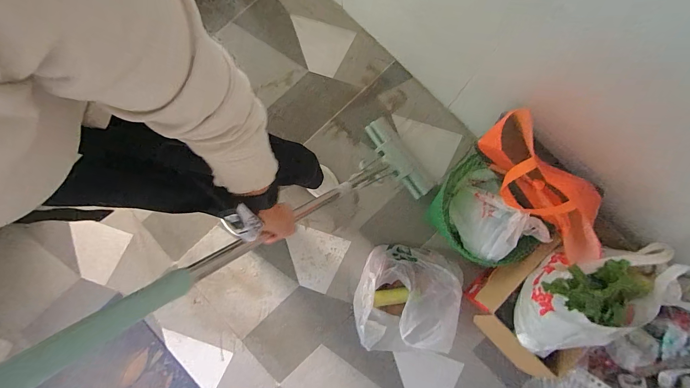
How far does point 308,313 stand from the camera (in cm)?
116.0

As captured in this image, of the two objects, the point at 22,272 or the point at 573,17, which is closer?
the point at 573,17

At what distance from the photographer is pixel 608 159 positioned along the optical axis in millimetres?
1005

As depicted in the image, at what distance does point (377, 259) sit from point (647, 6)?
946mm

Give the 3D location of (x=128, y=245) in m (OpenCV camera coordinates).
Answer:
(-0.880, 0.207, 1.227)

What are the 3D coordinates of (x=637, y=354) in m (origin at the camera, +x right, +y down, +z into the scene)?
(0.925, 0.508, 0.957)

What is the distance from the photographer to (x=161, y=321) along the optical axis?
117.1cm

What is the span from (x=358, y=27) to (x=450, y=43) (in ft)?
1.381

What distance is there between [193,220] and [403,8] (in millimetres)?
1159

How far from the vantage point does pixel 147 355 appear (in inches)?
46.03

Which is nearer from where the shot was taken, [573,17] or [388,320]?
[573,17]

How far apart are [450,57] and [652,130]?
658 millimetres

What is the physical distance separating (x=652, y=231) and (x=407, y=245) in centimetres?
76.5

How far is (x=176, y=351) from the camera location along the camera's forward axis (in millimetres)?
1168

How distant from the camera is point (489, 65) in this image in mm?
1094

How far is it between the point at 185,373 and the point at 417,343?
0.902m

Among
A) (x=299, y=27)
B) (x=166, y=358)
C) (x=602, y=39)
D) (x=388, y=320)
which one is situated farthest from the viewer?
(x=299, y=27)

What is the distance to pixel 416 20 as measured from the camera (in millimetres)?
1141

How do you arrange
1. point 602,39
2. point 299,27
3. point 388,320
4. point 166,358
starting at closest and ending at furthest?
1. point 602,39
2. point 388,320
3. point 166,358
4. point 299,27

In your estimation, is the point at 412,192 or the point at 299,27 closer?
the point at 412,192

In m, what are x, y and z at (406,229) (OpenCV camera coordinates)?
(0.235, 0.137, 1.164)

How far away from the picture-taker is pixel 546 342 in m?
0.810

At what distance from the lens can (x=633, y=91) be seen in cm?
86.1
